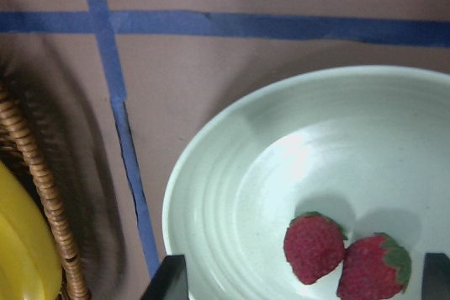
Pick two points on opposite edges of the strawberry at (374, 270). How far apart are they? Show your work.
Real span ~ 3.0 cm
Endpoints: (344, 263), (409, 278)
Span in pixels = sqrt((409 - 344)**2 + (278 - 263)**2) = 67 px
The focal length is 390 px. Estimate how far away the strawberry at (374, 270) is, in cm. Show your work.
Depth = focal length * real span / span in pixels = 390 * 3.0 / 67 = 17.5 cm
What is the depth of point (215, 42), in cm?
16.8
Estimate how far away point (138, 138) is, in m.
0.204
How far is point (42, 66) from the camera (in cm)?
19.3
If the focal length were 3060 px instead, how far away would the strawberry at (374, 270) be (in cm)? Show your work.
Depth = focal length * real span / span in pixels = 3060 * 3.0 / 67 = 137.0 cm
